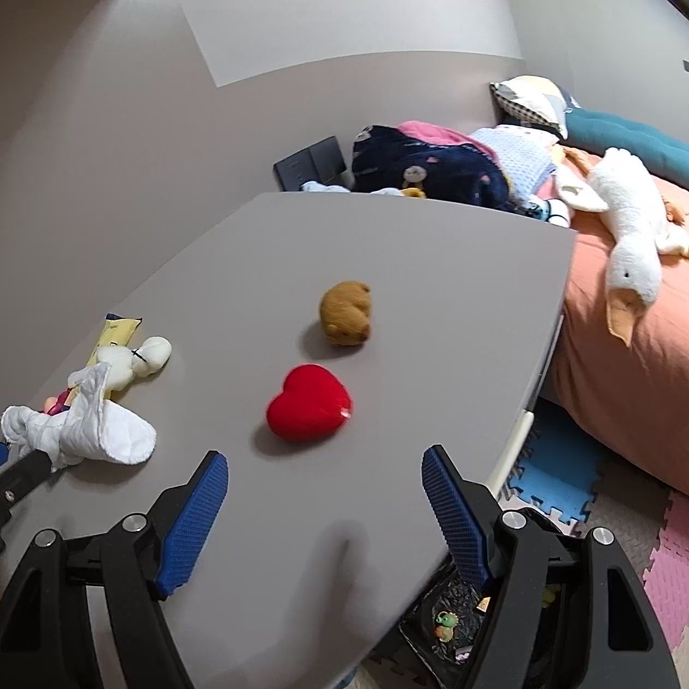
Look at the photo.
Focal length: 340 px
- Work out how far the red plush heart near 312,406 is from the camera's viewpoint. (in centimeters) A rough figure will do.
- 18 centimeters.
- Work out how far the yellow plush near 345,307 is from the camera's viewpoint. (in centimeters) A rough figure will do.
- 22 centimeters.
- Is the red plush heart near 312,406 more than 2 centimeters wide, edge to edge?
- Yes.
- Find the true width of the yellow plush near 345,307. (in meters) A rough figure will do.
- 0.03 meters.
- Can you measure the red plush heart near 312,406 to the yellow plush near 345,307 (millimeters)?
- 74 millimeters.
